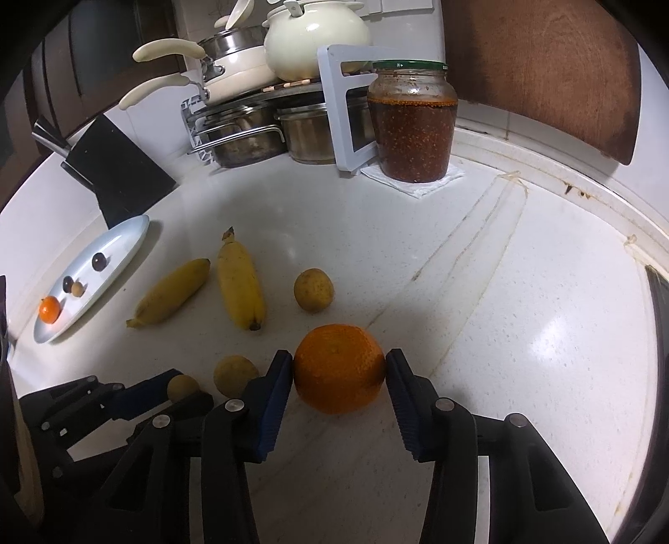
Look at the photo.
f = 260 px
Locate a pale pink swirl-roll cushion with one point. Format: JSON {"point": null}
Where in the image do you see a plate, and how far from the camera (in centimeters)? Format: JSON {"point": [120, 241], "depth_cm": 31.1}
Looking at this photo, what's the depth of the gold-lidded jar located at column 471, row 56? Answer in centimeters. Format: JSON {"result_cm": null}
At which pixel can you see a white speckled counter, and how far away, in centimeters? Format: JSON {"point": [481, 334], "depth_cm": 14.3}
How much is the width of the large orange located at column 339, row 368? Answer in centimeters. Format: JSON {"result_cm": 4.1}
Point to a jar. Format: JSON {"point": [412, 125]}
